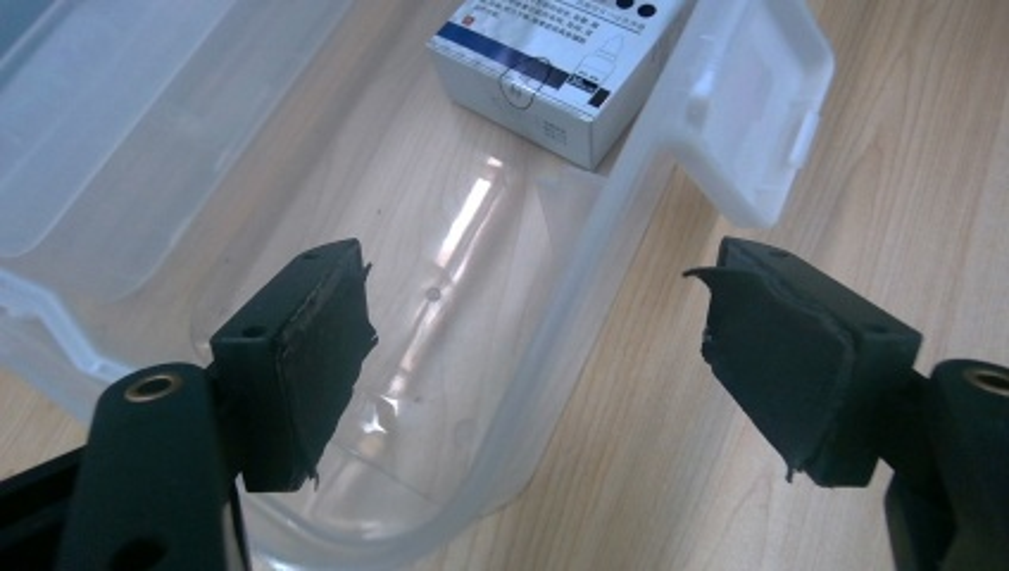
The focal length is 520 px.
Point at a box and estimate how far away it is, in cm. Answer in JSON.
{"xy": [548, 65], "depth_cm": 20.8}
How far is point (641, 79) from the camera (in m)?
0.21
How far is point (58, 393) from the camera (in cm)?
23.9
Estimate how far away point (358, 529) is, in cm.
19.5
